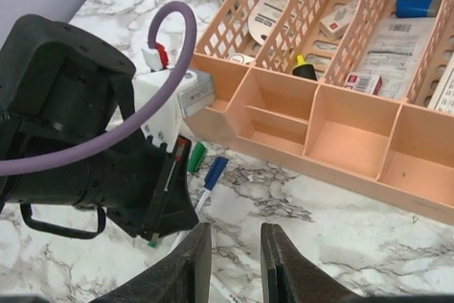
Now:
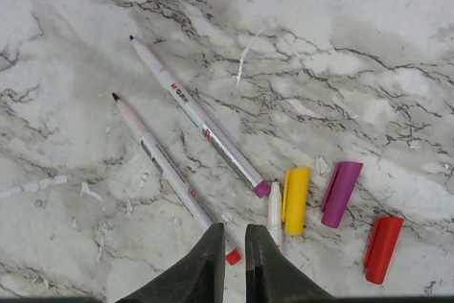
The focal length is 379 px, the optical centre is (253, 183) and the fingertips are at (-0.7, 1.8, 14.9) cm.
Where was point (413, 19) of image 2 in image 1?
[363, 241]
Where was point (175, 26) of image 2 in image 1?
[229, 261]
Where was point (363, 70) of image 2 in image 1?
[342, 273]
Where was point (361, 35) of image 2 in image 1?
[336, 254]
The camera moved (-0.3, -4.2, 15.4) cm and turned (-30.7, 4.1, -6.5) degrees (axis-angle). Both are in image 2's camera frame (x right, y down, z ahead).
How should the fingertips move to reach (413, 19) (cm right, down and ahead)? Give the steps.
Same point in image 1: (363, 241)
Lens distortion: small
With the camera's turn undone = (363, 241) rotated by (30.7, -4.1, 6.5) degrees = (343, 43)
Disparity in x = 343 - 413 = -70 px
Pixels from centre = 343 - 253 = 90 px
Depth = (focal length · move right - pixels from centre · move ahead) / disparity = (379 · (-0.3) - 90 · 15.4) / (-70) = (-113.7 - 1386) / (-70) = -1499.7 / (-70) = 21.4 cm
Right of the camera ≈ 9.1 cm
Down from the camera ≈ -9.4 cm
From the fingertips = (right, down, depth) - fingertips = (9.1, -9.4, 21.4) - (-0.7, 1.8, 14.9) = (9.8, -11.2, 6.5) cm
Between the fingers? no
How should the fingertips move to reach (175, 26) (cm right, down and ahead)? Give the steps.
Same point in image 1: (229, 261)
Lens distortion: small
With the camera's turn undone = (229, 261) rotated by (30.7, -4.1, 6.5) degrees = (203, 47)
Disparity in x = 203 - 175 = 28 px
Pixels from centre = 203 - 253 = -50 px
Depth = (focal length · move right - pixels from centre · move ahead) / disparity = (379 · (-0.3) - (-50) · 15.4) / 28 = (-113.7 - (-770)) / 28 = 656.3 / 28 = 23.4 cm
Right of the camera = (x - centre x) · depth / focal length = (175 - 253) · 23.4 / 379 = -4.8 cm
Down from the camera = (y - centre y) · depth / focal length = (26 - 183) · 23.4 / 379 = -9.7 cm
From the fingertips = (right, down, depth) - fingertips = (-4.8, -9.7, 23.4) - (-0.7, 1.8, 14.9) = (-4.1, -11.5, 8.5) cm
Between the fingers? no
